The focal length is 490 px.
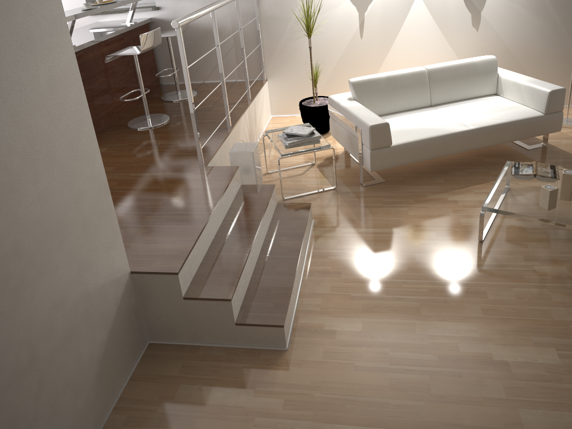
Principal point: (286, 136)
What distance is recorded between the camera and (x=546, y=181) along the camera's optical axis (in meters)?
3.27

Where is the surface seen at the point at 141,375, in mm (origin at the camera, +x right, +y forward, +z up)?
(-710, 2396, -1173)

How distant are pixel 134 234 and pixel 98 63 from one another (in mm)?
2301

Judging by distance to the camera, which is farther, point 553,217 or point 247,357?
point 553,217

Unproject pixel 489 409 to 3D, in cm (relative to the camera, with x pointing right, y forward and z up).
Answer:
(85, 206, -115)

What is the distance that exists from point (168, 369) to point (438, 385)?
4.22ft

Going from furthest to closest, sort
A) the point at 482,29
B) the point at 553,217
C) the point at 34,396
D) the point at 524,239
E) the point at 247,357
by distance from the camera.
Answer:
the point at 482,29, the point at 524,239, the point at 553,217, the point at 247,357, the point at 34,396

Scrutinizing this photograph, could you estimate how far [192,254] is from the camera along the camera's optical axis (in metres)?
2.59

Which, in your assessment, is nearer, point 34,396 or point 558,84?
point 34,396

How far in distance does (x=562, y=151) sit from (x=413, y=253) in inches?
80.6

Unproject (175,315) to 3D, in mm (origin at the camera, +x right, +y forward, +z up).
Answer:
(-567, 2503, -916)

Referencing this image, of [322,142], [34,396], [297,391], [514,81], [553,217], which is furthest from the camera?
[514,81]

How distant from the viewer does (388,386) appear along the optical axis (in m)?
2.21

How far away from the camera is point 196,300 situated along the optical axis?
96.2 inches

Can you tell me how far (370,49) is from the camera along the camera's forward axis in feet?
17.4

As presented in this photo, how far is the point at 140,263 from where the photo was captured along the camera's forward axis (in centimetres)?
249

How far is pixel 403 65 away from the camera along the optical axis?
5318 millimetres

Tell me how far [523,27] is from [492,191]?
252cm

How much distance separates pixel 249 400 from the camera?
2209mm

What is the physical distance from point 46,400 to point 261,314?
3.39 feet

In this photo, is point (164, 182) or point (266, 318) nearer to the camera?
point (266, 318)

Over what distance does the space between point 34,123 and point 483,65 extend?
154 inches

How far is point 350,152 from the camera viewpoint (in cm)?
413
